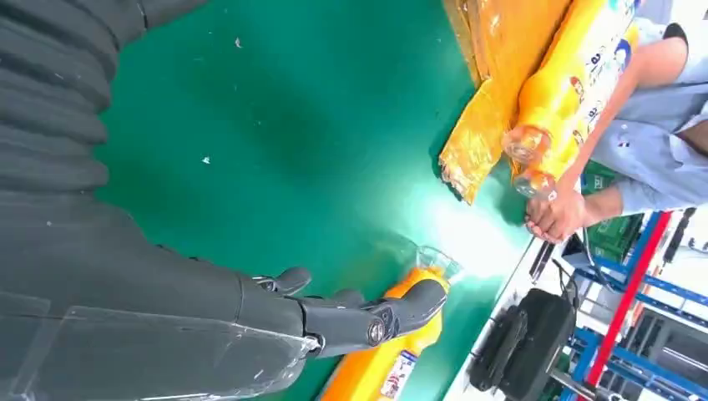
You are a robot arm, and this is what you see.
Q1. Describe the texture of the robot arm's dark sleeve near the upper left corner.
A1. The sleeve has a ribbed texture with rows of raised folds.

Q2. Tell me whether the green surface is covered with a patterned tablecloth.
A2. No, it isn't.

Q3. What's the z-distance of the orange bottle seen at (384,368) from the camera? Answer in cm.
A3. 36.6

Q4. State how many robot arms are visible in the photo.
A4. There is one robot arm visible.

